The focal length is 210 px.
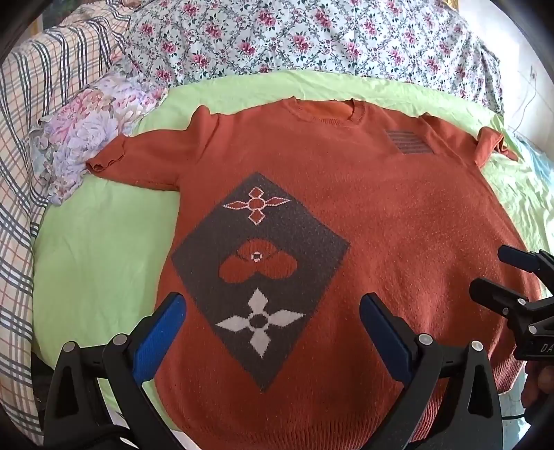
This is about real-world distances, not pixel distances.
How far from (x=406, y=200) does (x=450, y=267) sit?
0.107 m

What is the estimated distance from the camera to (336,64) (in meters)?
0.438

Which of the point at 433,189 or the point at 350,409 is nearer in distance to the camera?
the point at 350,409

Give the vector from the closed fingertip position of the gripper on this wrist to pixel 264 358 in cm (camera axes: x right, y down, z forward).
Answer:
(-0.7, 7.1, 2.9)

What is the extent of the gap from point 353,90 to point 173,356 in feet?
2.043

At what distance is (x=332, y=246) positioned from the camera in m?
0.204

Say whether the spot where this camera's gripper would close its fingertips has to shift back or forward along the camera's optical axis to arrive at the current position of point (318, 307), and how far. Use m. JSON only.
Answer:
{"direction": "forward", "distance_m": 0.043}

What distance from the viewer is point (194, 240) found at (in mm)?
230

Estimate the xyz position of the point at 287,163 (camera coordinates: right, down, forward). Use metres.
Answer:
(0.020, -0.097, 0.287)

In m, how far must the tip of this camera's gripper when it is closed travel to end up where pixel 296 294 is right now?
0.061

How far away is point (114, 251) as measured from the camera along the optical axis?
0.802ft

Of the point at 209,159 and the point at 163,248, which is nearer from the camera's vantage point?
the point at 163,248

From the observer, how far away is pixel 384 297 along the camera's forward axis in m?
0.170

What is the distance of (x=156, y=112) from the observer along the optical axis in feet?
1.502

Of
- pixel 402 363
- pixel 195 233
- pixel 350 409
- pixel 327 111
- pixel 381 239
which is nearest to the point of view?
pixel 402 363

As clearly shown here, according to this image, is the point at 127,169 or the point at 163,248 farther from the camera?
the point at 127,169

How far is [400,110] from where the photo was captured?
1.277 feet

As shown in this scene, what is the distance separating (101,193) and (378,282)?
1.607 feet

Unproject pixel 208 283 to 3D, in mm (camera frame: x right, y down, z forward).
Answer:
(-64, 50, 202)

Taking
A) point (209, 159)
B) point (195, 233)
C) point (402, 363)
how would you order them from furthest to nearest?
point (209, 159)
point (195, 233)
point (402, 363)

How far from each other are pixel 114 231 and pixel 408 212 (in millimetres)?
421

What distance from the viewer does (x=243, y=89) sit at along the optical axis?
1.470 feet

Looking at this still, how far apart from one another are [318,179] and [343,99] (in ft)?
1.018

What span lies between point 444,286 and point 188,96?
66.4 cm

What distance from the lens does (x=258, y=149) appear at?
314 mm

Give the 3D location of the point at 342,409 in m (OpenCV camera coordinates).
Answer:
(0.057, 0.143, 0.123)

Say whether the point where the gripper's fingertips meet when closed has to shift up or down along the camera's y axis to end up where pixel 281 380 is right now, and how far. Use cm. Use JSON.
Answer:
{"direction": "down", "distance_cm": 8.6}
